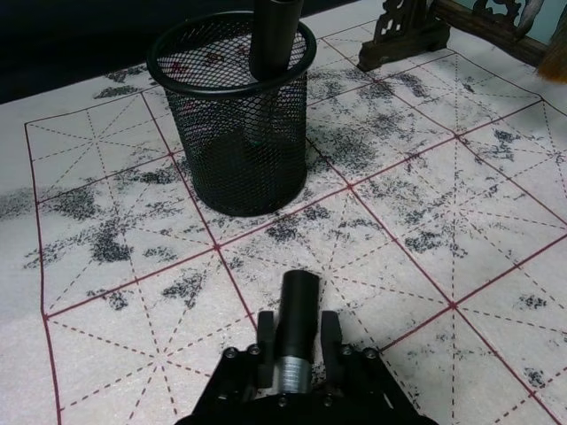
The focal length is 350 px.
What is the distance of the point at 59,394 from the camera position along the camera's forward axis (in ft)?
0.56

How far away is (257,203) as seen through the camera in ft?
0.74

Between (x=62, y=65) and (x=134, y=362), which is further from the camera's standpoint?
(x=62, y=65)

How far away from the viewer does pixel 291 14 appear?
0.14m

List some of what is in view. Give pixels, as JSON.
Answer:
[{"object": "water-based marker", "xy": [300, 297]}]

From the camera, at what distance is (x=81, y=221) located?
236mm

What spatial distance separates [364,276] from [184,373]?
4.33 inches

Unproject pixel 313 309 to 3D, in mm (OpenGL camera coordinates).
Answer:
(16, -50, -179)

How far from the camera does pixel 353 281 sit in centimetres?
20.2

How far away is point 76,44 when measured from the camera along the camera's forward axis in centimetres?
39.3

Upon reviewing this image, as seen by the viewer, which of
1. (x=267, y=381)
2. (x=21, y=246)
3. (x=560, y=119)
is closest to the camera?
(x=267, y=381)

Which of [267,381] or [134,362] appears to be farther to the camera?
[134,362]

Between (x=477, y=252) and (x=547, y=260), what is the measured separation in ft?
0.13

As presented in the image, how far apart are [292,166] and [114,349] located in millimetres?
145

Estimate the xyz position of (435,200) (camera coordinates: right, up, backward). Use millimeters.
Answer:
(104, 8, -235)

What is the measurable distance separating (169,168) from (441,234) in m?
0.20

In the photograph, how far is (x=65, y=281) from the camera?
0.21m

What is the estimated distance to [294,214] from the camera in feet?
0.77
